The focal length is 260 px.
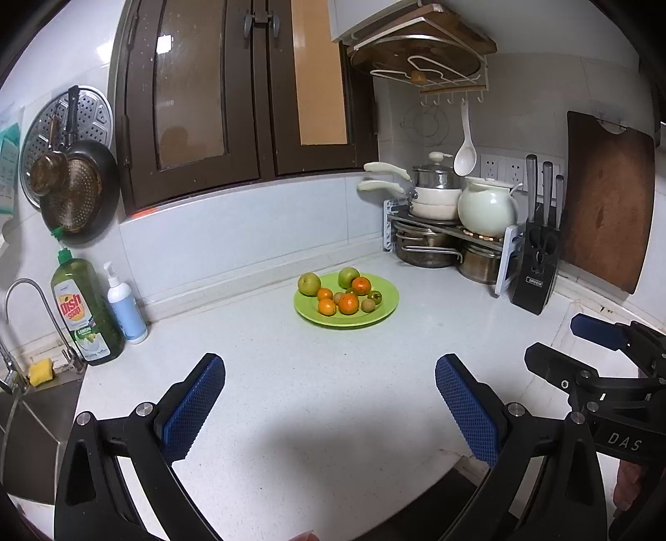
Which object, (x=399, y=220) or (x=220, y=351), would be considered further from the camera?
(x=399, y=220)

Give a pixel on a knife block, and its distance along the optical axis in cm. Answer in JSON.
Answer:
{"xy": [537, 271], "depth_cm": 42.3}

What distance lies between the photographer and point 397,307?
525 mm

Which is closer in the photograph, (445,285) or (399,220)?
(445,285)

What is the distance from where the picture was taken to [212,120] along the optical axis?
19.90 inches

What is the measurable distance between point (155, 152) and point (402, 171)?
64.4cm

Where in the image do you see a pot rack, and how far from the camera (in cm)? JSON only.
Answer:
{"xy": [510, 258], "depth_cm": 47.7}

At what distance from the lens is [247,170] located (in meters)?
0.59

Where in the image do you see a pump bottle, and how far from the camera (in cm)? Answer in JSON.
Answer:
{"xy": [124, 308], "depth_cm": 40.0}

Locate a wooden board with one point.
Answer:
[607,207]

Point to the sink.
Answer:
(25, 416)

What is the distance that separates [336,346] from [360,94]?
75.5cm

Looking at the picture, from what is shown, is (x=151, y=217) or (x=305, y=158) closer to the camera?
(x=151, y=217)

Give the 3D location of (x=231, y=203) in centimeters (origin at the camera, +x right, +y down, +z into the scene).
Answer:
(-23.1, -18.3, 54.5)

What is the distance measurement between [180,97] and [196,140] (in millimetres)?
136

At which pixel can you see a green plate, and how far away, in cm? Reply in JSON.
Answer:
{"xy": [384, 307], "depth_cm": 50.4}

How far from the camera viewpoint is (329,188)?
662mm

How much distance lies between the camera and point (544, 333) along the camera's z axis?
14.97 inches

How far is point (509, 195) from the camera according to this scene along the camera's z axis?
44.9 cm

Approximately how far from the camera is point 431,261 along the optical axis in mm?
676

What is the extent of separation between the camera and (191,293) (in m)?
0.55

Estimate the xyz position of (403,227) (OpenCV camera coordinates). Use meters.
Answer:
(0.202, -0.154, 0.682)

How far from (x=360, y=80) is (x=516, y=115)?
49.7 centimetres
